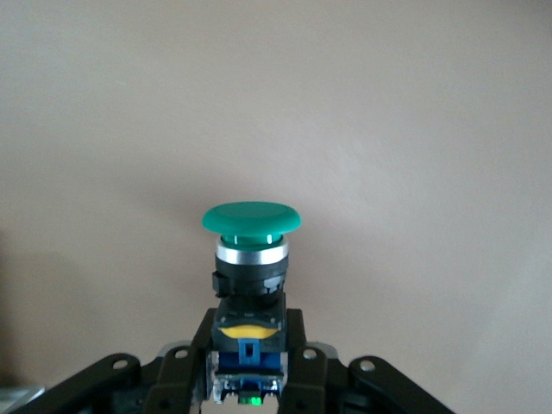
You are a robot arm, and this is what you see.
Given 200 millimeters, is pixel (436, 251) nearer the camera than that?
nope
Find the button. Give the pixel, then the depth in millimeters.
(251, 260), 125 millimeters
